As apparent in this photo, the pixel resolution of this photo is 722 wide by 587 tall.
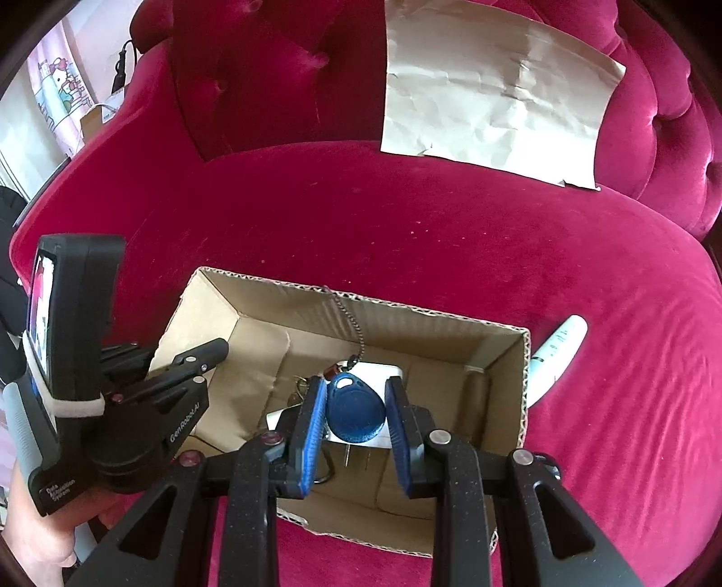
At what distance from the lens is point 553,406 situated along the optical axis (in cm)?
16.0

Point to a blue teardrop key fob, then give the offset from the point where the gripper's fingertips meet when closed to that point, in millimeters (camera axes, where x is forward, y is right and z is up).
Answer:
(354, 413), offset (-19, -2, -6)

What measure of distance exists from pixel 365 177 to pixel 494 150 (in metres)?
0.173

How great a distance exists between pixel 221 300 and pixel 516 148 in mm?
376

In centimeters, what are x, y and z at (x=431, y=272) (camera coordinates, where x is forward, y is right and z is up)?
(22.4, 6.2, 3.3)

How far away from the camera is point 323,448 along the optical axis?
0.169 m

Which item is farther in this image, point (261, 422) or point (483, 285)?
point (483, 285)

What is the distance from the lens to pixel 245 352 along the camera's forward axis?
0.209 meters

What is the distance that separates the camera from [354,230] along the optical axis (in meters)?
0.256

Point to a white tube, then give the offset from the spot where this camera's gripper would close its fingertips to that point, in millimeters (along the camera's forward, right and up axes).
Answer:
(557, 352), offset (29, 141, 8)

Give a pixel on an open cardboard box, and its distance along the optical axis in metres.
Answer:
(432, 316), 0.135 metres

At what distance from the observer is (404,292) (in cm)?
21.9

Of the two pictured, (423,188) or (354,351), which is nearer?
(354,351)

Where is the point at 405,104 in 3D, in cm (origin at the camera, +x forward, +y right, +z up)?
(28.0, 6.2, 26.6)

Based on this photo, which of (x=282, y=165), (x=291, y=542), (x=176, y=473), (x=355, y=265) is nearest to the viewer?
(x=176, y=473)

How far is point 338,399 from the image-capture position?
112 millimetres

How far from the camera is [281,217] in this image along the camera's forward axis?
0.281 m

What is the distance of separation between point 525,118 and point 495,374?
13.14 inches

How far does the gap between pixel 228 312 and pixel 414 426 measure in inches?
7.20

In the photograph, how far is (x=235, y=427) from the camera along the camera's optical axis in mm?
181

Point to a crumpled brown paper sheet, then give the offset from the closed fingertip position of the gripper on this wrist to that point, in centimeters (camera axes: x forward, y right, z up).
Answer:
(491,90), offset (10.7, 17.0, 31.7)
